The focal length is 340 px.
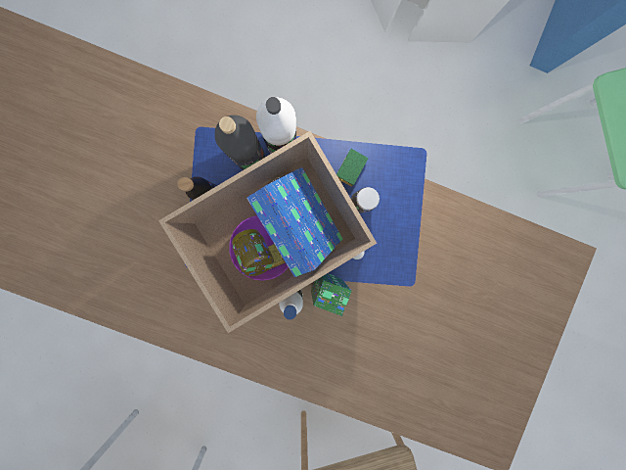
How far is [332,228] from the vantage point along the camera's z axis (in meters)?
0.891

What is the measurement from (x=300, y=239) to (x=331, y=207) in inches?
9.94

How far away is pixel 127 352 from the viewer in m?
1.655

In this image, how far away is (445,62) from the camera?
66.31 inches

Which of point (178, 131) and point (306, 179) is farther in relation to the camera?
point (178, 131)

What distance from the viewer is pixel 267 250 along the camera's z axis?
2.870 feet

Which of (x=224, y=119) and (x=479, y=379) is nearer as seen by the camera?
(x=224, y=119)

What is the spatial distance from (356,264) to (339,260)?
9.25 inches

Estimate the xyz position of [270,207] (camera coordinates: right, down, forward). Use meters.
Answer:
(-0.096, -0.063, 0.762)

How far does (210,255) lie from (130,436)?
1.320m

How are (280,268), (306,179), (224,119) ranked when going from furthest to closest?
(280,268)
(306,179)
(224,119)

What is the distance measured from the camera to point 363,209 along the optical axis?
88.7 centimetres

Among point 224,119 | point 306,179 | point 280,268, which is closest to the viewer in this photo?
point 224,119

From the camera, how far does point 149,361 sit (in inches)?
65.35

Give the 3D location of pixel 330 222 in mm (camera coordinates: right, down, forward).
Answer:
(45, -32, 894)

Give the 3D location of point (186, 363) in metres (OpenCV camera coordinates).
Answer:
(-0.624, 0.633, 1.667)

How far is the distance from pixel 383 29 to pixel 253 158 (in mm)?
1255

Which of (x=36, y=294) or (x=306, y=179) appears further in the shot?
(x=36, y=294)

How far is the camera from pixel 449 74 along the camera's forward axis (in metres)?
1.686

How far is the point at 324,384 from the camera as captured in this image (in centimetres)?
101.0

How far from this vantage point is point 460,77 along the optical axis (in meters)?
1.689

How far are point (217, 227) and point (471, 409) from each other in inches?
37.03

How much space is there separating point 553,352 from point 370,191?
2.521 feet
